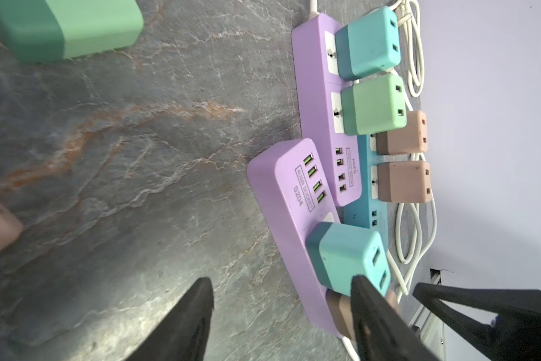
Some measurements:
With respect to the fingers, the teal plug at [367, 40] is located on the right.
The z-distance from the camera to the teal plug at [367, 40] is 0.184 m.
